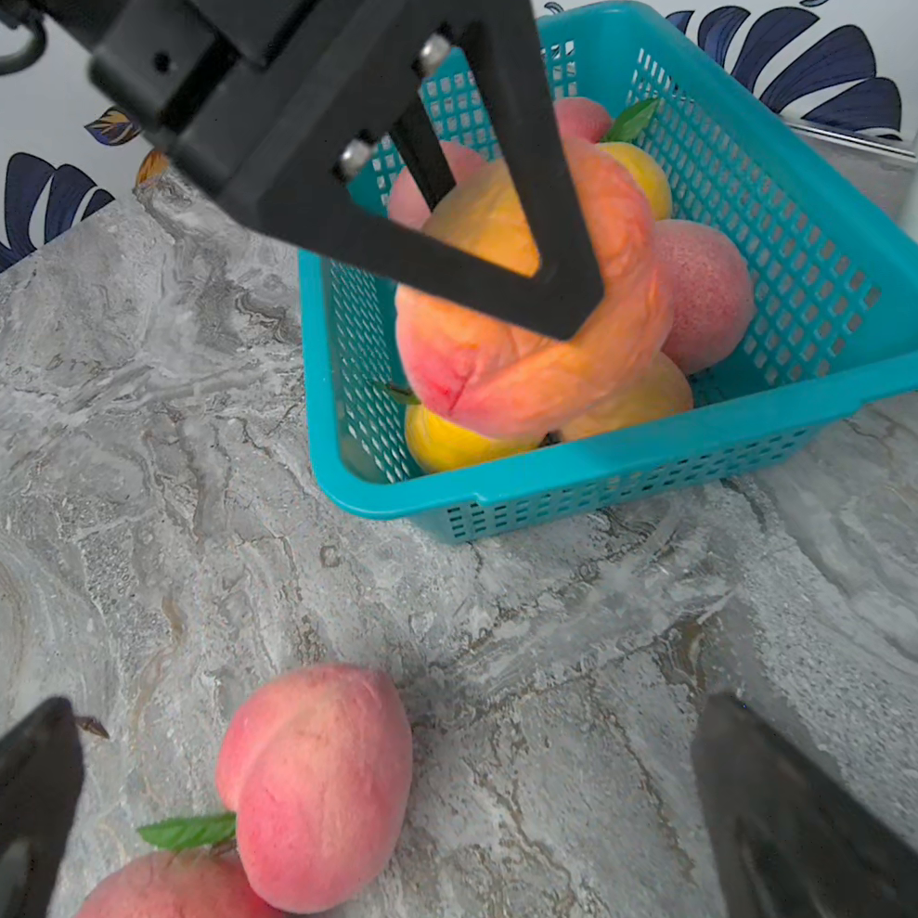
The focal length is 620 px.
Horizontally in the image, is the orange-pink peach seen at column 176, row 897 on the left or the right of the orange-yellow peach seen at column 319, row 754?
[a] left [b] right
[a]

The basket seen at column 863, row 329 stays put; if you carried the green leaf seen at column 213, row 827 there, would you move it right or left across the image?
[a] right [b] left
[a]

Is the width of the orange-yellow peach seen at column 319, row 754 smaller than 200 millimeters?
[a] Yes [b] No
[a]

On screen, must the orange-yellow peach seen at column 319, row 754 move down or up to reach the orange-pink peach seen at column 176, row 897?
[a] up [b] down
[b]

